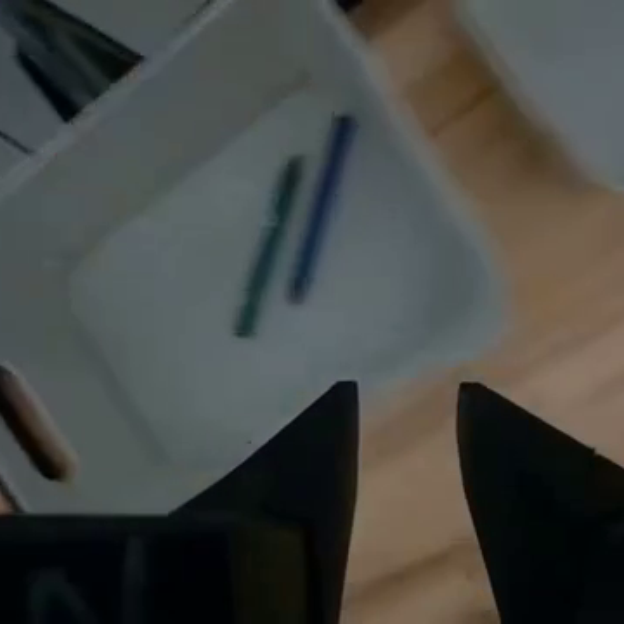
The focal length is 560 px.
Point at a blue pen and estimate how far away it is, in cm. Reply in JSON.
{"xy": [345, 123], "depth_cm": 25.2}
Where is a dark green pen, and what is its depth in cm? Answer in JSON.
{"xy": [290, 172], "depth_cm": 25.8}
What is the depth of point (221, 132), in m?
0.246
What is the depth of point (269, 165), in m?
0.259
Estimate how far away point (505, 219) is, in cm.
24.8
